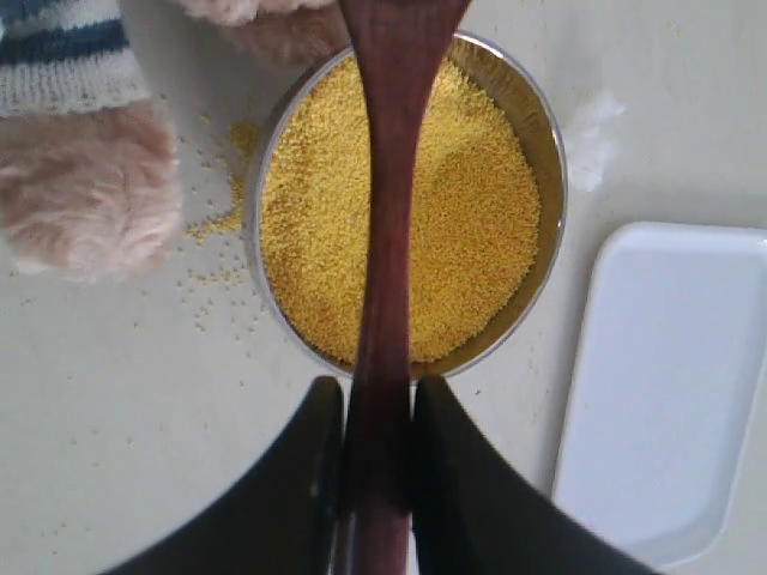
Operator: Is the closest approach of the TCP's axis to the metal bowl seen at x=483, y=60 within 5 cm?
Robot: no
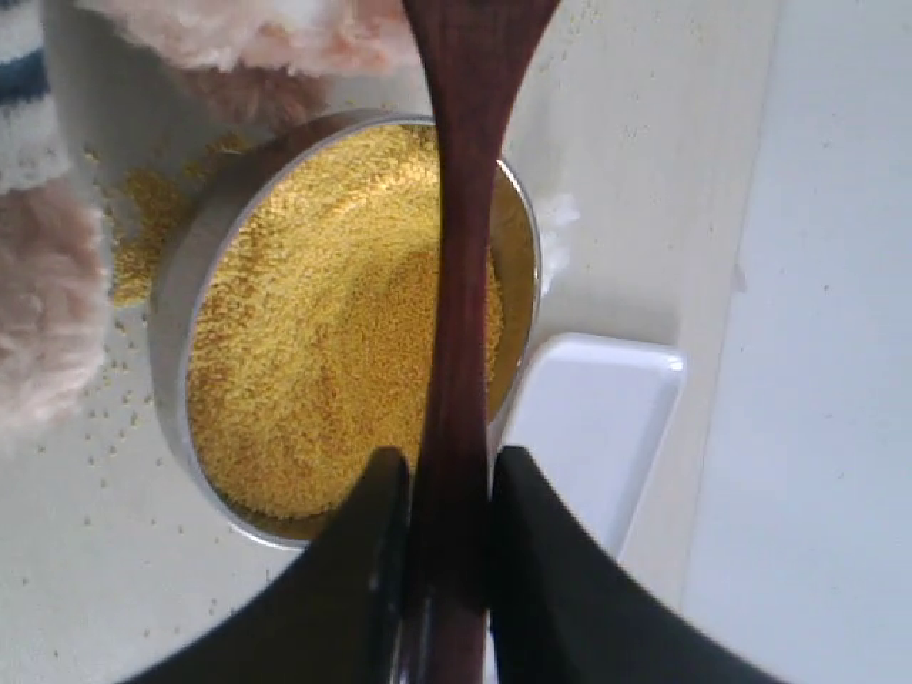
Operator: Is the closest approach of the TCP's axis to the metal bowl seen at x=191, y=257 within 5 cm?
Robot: no
